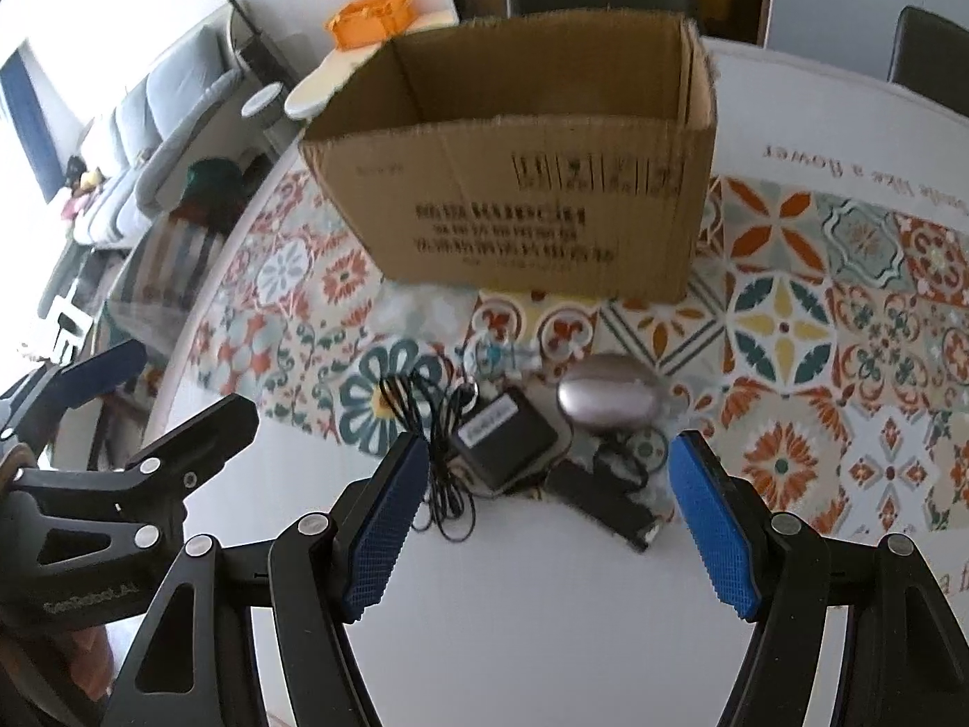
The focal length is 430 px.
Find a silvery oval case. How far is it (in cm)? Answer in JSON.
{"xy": [604, 398], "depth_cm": 24.5}
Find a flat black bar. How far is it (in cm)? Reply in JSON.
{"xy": [604, 507], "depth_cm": 21.7}
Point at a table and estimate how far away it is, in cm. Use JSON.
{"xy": [542, 648], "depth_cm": 20.4}
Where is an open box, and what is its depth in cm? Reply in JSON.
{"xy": [529, 183], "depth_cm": 20.9}
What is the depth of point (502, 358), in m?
0.271
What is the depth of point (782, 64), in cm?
43.1
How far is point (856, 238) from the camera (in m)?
0.297
